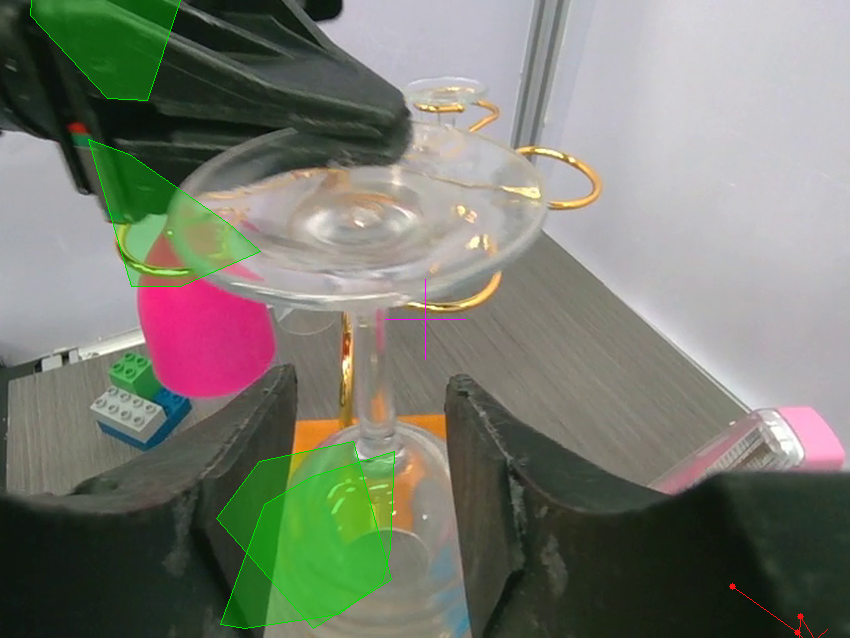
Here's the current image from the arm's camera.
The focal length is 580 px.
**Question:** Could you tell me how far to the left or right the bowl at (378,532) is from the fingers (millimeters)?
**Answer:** 3 mm to the right

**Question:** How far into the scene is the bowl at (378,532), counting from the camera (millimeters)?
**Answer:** 167 mm

